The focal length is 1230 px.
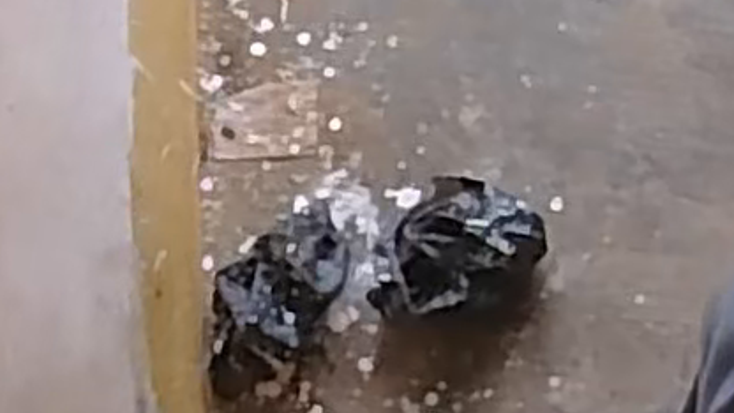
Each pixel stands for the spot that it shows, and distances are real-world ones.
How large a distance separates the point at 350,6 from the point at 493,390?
48.9 centimetres

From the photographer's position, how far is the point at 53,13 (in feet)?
3.111

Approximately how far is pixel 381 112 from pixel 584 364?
37.3cm

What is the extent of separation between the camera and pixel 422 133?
1.447 metres

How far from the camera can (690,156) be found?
4.649 ft

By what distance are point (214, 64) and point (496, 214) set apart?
15.72 inches

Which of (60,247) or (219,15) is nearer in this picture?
(60,247)

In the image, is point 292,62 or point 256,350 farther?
point 292,62

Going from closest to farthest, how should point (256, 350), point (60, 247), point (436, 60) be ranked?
point (60, 247)
point (256, 350)
point (436, 60)

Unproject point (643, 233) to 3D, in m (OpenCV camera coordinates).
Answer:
(0.314, 0.031, 1.396)

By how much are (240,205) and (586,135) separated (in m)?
0.411

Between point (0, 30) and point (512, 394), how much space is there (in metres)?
0.756

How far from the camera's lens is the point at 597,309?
1386 millimetres

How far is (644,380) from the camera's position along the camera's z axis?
135.4 centimetres

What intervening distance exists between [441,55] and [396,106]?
0.085 m

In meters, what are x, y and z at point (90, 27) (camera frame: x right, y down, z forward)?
(-0.233, -0.151, 1.044)

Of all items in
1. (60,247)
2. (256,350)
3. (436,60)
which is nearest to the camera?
(60,247)

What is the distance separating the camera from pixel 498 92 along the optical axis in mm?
1459

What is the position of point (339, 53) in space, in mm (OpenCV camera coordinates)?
(-33, -183, 1477)

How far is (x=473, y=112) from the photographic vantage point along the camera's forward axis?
57.17 inches

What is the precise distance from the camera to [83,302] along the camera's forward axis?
38.42 inches

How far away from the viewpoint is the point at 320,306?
1349mm

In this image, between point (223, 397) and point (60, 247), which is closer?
point (60, 247)
